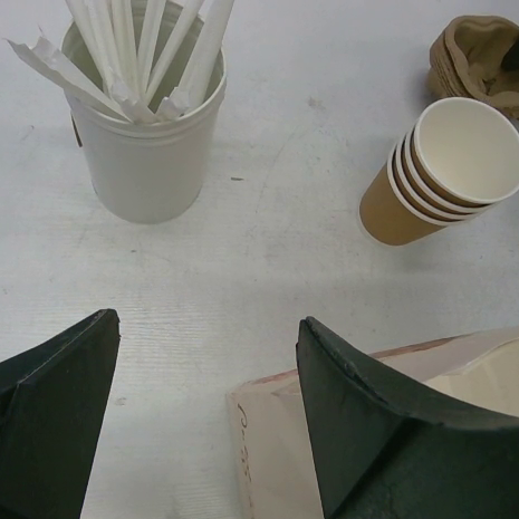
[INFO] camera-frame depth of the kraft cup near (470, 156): 338 mm.
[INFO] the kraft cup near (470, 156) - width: 87 mm.
